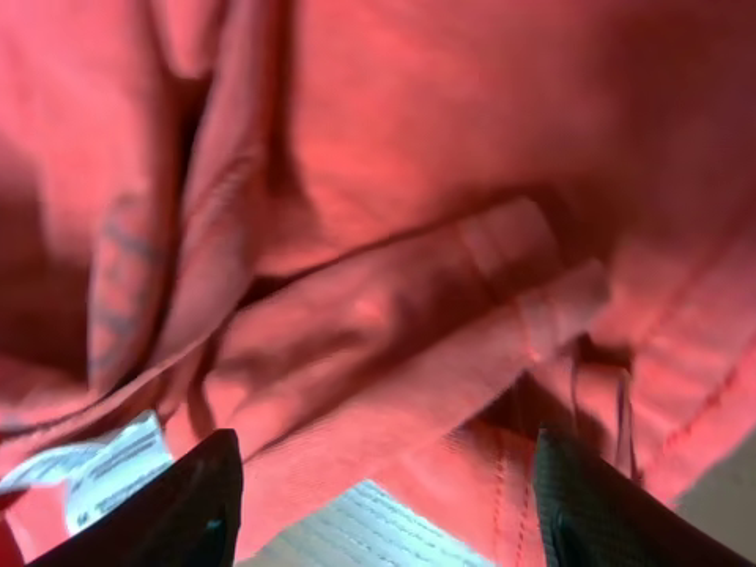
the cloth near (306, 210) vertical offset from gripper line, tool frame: up 3 cm
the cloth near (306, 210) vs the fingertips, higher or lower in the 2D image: higher
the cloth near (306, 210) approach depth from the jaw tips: 8 cm
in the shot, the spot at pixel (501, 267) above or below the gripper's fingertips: above
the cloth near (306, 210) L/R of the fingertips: left
